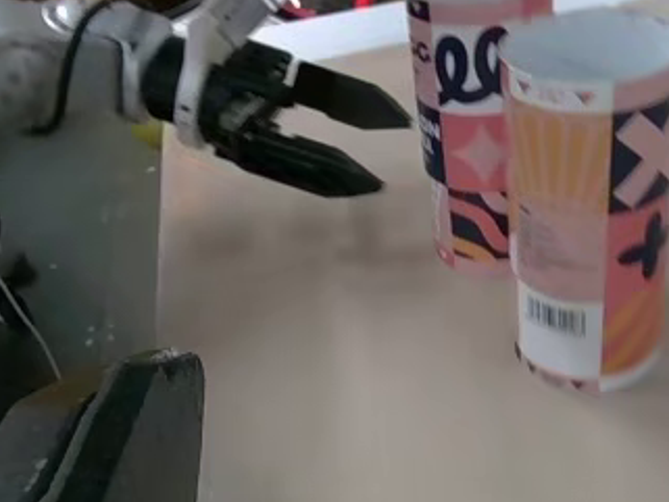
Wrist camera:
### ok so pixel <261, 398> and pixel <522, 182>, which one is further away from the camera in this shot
pixel <261, 398>

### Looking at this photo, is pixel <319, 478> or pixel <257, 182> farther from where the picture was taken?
pixel <257, 182>

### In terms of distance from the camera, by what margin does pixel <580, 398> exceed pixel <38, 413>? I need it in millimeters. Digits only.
265

